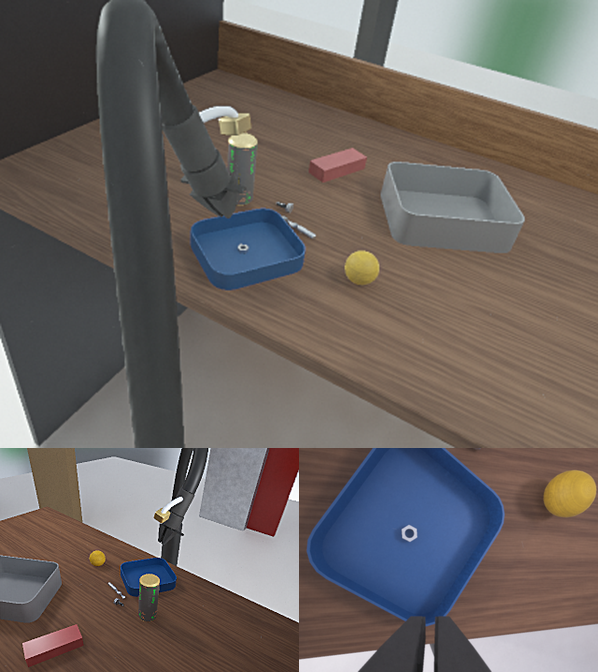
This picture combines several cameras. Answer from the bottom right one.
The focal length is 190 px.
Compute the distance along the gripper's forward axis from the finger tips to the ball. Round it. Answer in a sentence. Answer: Moving straight along its axis, the tool tip reaches the level of the ball after 5 inches.
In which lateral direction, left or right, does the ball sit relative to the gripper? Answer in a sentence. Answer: From the hand's current position, the ball is to the right.
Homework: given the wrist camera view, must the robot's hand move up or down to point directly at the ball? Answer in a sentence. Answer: Going by the hand-eye camera, the hand must shift toward the ball up.
